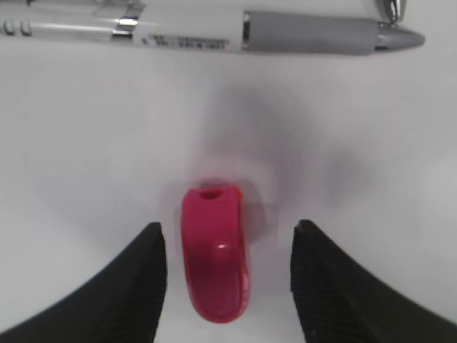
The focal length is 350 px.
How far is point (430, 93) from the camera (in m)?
0.121
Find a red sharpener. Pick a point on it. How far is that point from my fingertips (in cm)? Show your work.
Where the fingertips would meet: pixel (226, 231), depth ~ 12.1 cm
Red sharpener: pixel (215, 246), depth ~ 10.5 cm
Forward = object depth - fingertip depth = 10.5 - 12.1 = -1.6 cm
Right of the fingertips ~ -0.3 cm
Down from the fingertips ~ 0.1 cm
Straight-line distance = sqrt(forward**2 + right**2 + down**2) = sqrt((-1.6)**2 + (-0.3)**2 + 0.1**2) = 1.6 cm
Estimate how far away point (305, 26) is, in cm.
10.6
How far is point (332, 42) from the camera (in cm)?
10.7
